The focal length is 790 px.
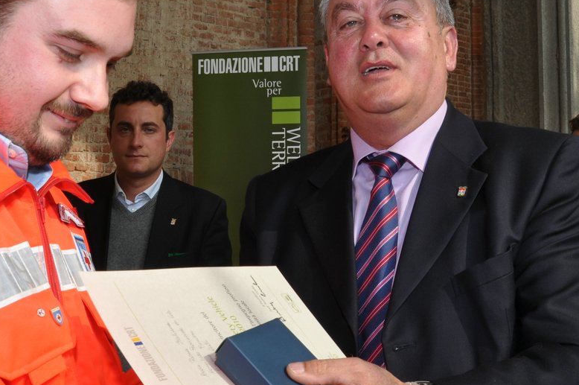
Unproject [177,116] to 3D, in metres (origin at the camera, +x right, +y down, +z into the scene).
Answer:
(-1.19, -0.81, 8.35)

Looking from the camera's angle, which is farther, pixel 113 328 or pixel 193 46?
pixel 193 46

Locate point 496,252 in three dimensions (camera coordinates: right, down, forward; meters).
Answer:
(0.46, 0.13, 1.77)

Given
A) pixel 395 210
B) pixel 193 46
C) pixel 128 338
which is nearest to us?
pixel 128 338

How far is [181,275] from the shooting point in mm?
1405

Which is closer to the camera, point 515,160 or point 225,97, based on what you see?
point 515,160

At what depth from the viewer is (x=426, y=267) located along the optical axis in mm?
1784

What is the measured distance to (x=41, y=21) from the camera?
1352 millimetres

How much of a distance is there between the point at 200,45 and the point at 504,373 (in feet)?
23.4

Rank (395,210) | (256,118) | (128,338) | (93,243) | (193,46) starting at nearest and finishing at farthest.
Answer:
(128,338)
(395,210)
(93,243)
(256,118)
(193,46)

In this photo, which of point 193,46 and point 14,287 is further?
point 193,46

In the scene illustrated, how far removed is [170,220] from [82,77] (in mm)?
3671

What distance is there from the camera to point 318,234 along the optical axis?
6.54ft

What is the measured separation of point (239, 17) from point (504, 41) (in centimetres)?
375

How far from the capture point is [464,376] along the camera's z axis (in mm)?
1602

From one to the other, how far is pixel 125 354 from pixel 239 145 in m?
5.83

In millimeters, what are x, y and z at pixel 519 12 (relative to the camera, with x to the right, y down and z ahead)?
(1649, -1293, 5649)

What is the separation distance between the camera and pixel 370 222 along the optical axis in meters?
1.96

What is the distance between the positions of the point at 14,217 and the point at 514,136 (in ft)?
3.89

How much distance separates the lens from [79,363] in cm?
149

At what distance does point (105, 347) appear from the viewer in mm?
1557

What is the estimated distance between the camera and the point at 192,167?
8.58 m

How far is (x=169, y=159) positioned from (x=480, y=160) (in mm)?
6517
